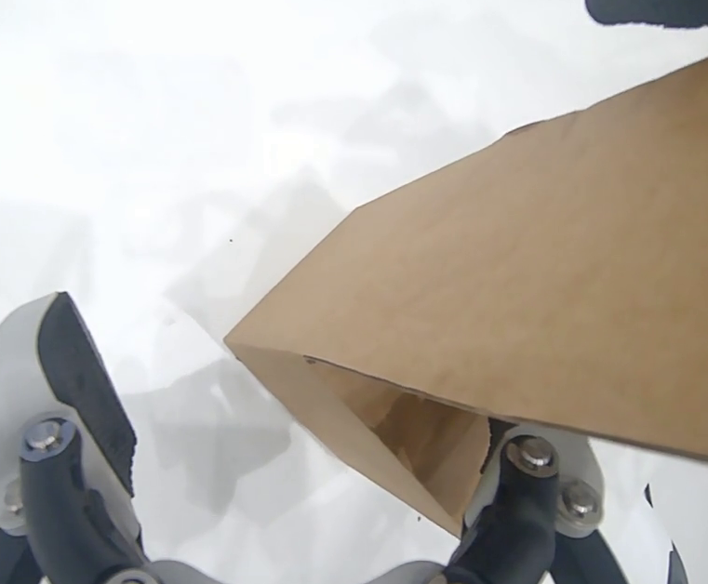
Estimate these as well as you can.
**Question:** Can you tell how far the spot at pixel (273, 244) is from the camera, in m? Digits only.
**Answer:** 0.179

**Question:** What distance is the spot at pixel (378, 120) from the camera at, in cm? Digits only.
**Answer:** 20.5

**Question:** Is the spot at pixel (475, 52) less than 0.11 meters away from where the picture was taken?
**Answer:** No.

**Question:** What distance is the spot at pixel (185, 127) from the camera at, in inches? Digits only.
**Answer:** 6.4

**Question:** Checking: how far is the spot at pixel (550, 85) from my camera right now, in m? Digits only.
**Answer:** 0.259

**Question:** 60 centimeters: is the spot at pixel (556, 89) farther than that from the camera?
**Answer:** No.

